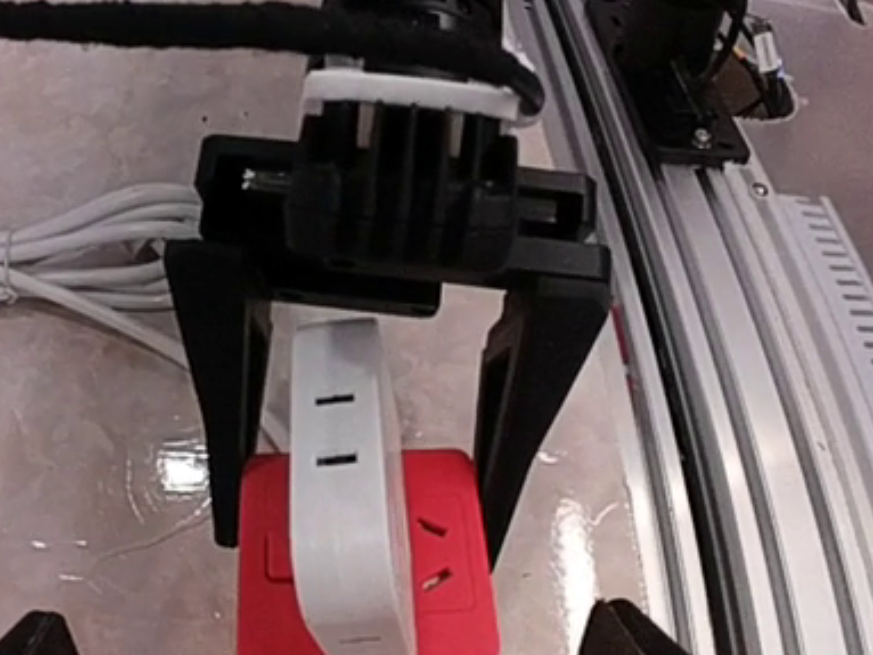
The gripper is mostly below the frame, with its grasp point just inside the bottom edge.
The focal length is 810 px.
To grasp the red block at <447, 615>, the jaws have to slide right.
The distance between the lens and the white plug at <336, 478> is 13.1 cm.
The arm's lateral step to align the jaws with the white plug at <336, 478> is 0.2 cm right.
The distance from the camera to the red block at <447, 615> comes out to 16.6 cm.
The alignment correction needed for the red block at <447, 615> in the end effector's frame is 2.8 cm right and 5.9 cm down.
